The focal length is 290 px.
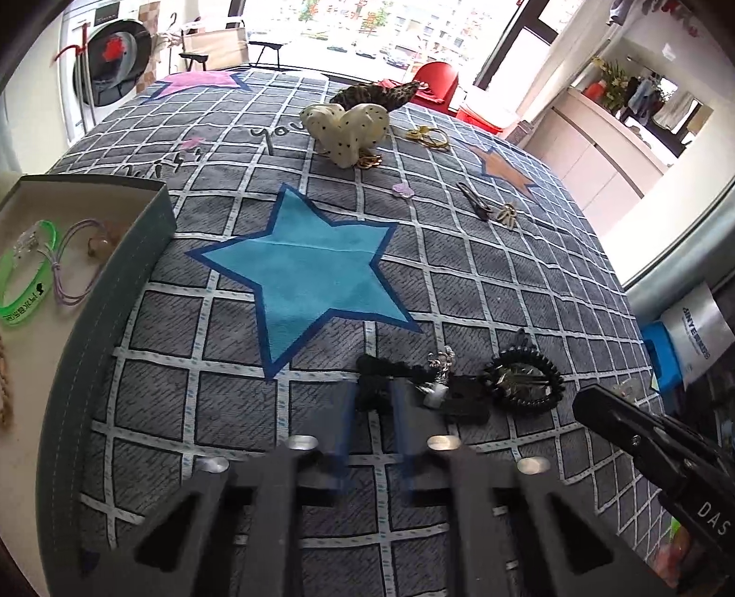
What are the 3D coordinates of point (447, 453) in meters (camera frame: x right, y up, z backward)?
(0.023, -0.044, -0.072)

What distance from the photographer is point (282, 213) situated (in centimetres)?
18.1

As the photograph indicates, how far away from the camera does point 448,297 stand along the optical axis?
184mm

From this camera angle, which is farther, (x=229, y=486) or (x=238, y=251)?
(x=238, y=251)

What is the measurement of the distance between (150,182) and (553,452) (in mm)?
298

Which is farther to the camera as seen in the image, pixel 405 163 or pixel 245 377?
pixel 405 163

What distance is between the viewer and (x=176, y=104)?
242 millimetres

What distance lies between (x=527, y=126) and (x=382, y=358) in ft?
7.086

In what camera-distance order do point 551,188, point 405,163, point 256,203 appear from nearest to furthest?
point 256,203
point 405,163
point 551,188

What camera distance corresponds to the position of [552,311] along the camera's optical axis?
21.4cm

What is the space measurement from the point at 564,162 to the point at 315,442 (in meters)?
2.022

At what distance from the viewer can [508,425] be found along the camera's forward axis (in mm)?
145

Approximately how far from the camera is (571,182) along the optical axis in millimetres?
1341

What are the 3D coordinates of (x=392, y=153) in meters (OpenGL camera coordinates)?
(0.025, 0.149, -0.272)

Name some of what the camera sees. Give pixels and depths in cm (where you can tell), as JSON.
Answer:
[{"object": "black lace band", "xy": [373, 365]}, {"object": "cream dotted scrunchie", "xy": [345, 127], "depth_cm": 20.2}, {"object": "black spiral hair tie", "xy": [555, 386]}, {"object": "green bracelet", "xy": [23, 292]}, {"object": "grey checked cloth", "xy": [512, 273], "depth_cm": 22.2}, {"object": "open box", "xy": [150, 235], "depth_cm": 12.0}]

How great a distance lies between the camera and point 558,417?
0.158 m

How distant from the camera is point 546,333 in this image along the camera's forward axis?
19.8 centimetres

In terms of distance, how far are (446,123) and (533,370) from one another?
0.416 metres
